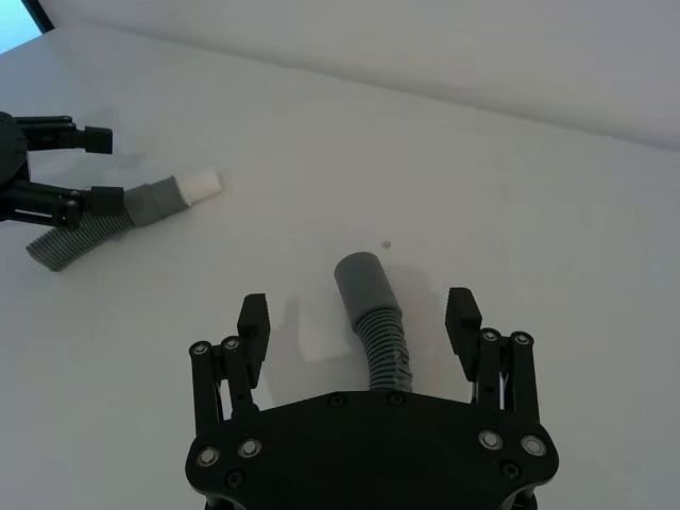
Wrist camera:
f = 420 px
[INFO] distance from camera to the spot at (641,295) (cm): 25.2
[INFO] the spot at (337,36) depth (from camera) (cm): 43.7
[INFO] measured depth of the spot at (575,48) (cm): 33.4
